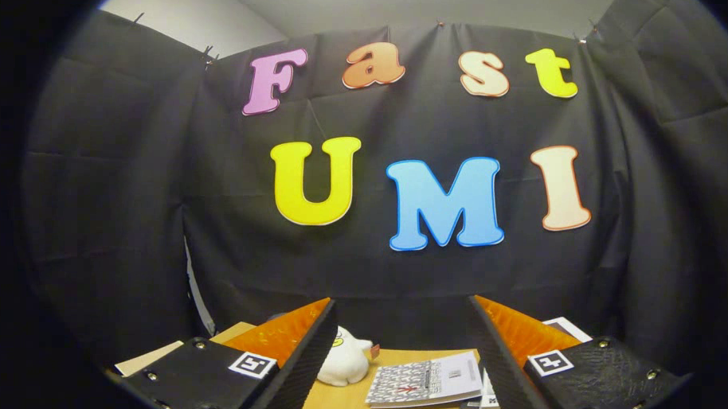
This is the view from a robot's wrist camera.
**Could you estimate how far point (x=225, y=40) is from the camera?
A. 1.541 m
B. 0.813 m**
A

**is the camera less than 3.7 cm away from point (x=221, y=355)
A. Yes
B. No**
B

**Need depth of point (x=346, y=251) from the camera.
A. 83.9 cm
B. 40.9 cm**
A

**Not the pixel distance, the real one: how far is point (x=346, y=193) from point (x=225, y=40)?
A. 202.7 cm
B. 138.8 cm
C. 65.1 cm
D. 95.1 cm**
A

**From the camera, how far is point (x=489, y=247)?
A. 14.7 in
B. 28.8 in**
B

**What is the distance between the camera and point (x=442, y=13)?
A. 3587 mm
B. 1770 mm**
B

